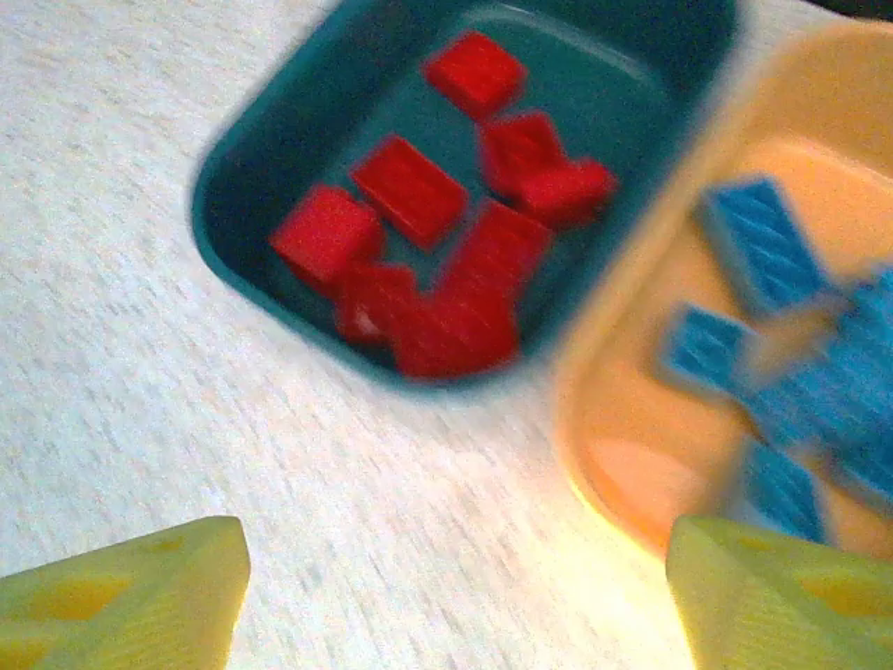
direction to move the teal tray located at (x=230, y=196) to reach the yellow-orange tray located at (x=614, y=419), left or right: right
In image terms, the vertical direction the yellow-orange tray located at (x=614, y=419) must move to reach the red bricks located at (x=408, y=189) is up.
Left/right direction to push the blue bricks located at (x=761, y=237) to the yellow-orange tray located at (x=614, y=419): left.
